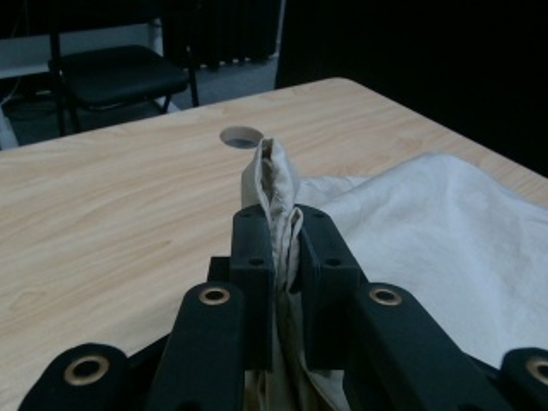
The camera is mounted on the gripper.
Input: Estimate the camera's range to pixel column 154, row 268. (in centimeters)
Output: 25.9 cm or so.
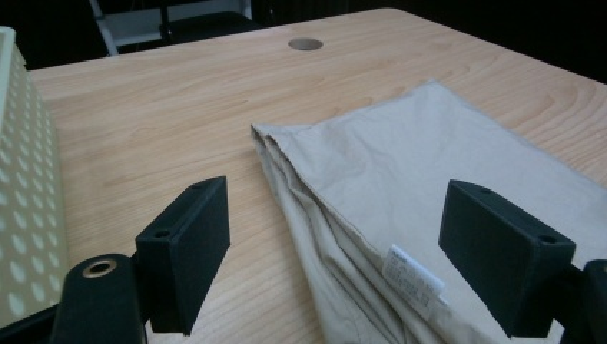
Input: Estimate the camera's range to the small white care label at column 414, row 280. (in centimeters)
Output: 12.8 cm or so.
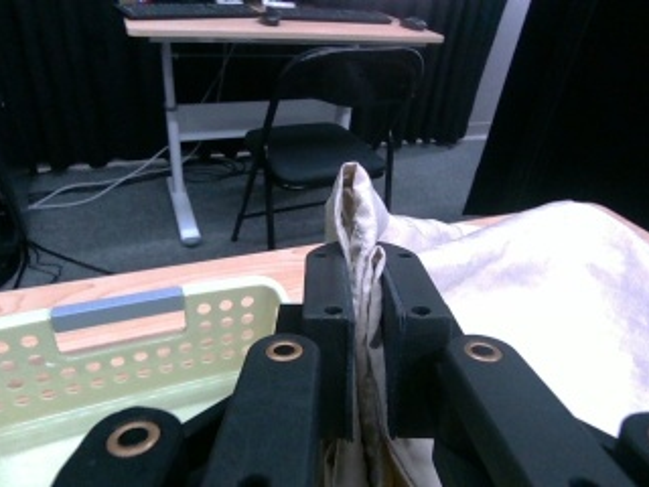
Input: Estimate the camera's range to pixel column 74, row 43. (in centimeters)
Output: 165.7 cm or so.
